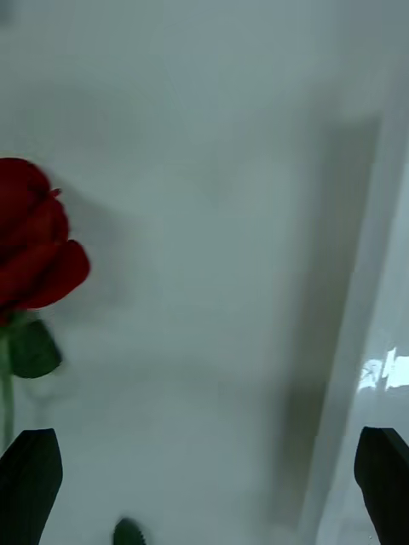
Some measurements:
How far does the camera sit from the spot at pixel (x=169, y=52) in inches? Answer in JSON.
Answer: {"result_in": 6.0}
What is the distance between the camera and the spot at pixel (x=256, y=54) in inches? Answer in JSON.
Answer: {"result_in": 6.0}
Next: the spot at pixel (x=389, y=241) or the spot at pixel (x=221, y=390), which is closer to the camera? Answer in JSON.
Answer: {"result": "spot at pixel (x=389, y=241)"}
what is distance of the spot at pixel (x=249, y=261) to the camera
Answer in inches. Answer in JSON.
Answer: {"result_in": 7.3}
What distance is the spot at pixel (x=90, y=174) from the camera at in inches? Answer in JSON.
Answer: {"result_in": 6.8}
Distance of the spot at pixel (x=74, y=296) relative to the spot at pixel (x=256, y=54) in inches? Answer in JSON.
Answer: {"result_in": 6.2}
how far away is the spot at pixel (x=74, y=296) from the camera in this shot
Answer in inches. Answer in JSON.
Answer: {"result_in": 7.8}
